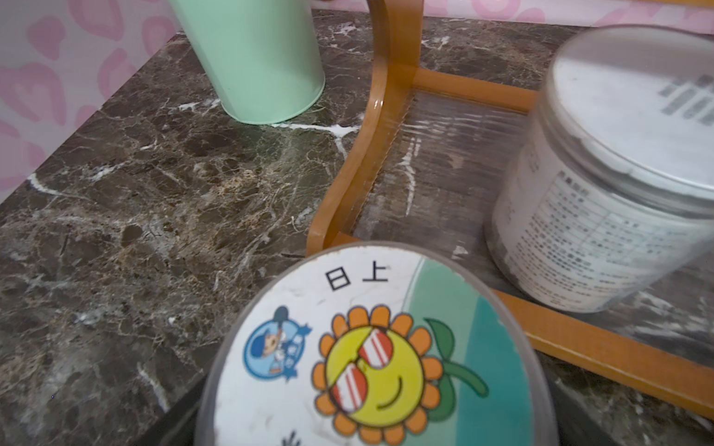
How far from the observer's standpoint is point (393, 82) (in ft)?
0.69

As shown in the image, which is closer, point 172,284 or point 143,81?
point 172,284

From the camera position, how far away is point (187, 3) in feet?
0.68

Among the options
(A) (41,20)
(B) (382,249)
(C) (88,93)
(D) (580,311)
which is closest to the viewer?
(B) (382,249)

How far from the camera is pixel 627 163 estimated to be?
0.09 metres

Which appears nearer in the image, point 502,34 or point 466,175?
point 466,175

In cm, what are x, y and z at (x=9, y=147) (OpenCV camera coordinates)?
(-33.0, -6.9, 31.2)

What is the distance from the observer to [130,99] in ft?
1.07

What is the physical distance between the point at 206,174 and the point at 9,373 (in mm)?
157

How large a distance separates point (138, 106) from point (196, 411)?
0.34 metres

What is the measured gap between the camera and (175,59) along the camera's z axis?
358mm

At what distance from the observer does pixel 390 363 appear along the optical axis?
0.07 m

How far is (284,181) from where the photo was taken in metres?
0.25

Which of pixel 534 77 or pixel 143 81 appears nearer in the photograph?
pixel 534 77

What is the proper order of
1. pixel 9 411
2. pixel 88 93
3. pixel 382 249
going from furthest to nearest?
pixel 88 93, pixel 9 411, pixel 382 249

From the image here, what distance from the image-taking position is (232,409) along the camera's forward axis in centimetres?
7.3

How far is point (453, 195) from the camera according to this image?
224 mm

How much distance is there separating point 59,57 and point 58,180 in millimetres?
147

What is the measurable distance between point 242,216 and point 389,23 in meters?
0.16

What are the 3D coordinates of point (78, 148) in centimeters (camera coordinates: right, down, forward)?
(-25.3, -6.5, 29.6)

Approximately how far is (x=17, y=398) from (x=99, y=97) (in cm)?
31.1

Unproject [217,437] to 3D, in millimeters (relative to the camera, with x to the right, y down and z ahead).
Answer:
(-29, 42, 70)

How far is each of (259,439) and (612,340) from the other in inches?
6.53
